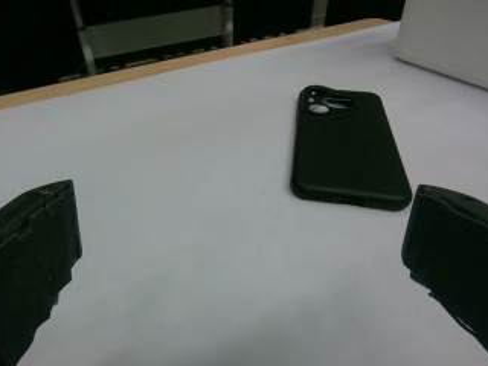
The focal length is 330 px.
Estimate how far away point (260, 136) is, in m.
0.289
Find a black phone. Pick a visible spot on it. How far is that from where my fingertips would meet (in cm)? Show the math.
Where the fingertips would meet: at (238, 205), depth ≈ 11.4 cm
Black phone: at (348, 171), depth ≈ 23.1 cm
Forward = object depth − fingertip depth = 23.1 − 11.4 = 11.7 cm
Right of the fingertips ≈ 8.7 cm
Down from the fingertips ≈ -1.6 cm
Distance = √(forward² + right² + down²) = √(11.7² + 8.7² + (-1.6)²) = 14.7 cm
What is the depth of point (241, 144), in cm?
28.0
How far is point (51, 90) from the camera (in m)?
0.434
